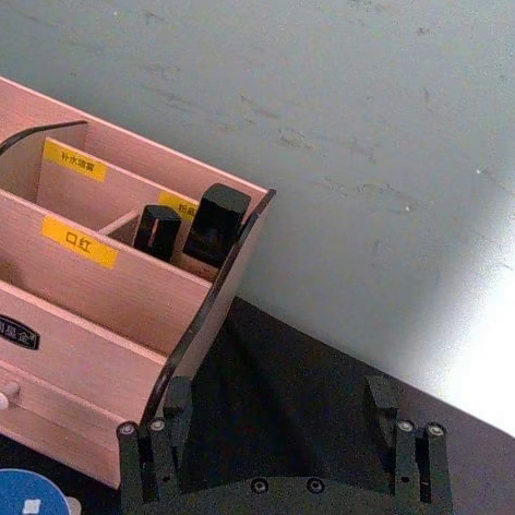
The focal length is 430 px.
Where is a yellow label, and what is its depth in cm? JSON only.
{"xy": [56, 230], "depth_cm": 26.0}
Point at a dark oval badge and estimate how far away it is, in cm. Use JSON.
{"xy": [2, 324], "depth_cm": 21.9}
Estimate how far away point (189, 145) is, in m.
0.417
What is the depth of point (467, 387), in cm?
42.0
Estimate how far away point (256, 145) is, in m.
0.398
